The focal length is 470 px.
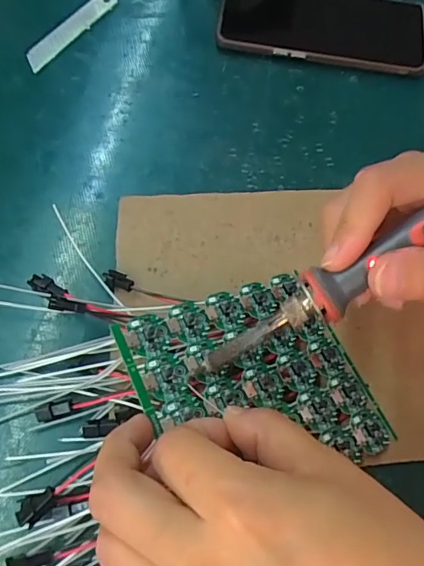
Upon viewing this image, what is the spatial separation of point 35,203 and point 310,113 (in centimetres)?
20.2

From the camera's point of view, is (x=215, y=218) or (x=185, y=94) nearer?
(x=215, y=218)

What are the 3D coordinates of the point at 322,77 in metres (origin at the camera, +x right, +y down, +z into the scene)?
(0.085, -0.158, 0.353)

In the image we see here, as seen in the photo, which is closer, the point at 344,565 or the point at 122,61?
the point at 344,565

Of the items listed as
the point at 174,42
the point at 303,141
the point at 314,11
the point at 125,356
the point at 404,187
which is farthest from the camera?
the point at 314,11

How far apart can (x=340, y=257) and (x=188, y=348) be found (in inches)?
3.45

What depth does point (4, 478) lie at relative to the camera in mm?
244

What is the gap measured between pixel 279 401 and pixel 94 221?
0.16 m

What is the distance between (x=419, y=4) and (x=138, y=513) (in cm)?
41.7

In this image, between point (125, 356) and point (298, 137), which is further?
point (298, 137)

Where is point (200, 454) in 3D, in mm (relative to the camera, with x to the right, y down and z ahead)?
(-4, 59, 165)

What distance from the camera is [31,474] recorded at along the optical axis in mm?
242

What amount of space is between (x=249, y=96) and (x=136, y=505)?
28.7 cm

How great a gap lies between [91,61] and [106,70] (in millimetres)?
14

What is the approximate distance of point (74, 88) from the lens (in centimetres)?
34.1

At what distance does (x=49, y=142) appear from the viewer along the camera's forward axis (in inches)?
12.75

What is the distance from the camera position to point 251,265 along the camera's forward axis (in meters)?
0.29

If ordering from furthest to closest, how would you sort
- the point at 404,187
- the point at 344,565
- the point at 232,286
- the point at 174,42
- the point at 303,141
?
the point at 174,42 > the point at 303,141 > the point at 232,286 > the point at 404,187 > the point at 344,565

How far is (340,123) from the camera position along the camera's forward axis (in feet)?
1.11

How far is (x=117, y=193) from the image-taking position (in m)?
0.31

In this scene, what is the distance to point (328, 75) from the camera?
0.35 m

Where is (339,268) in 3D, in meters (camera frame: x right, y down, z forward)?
(0.056, -0.006, 0.205)

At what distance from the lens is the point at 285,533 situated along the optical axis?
139mm
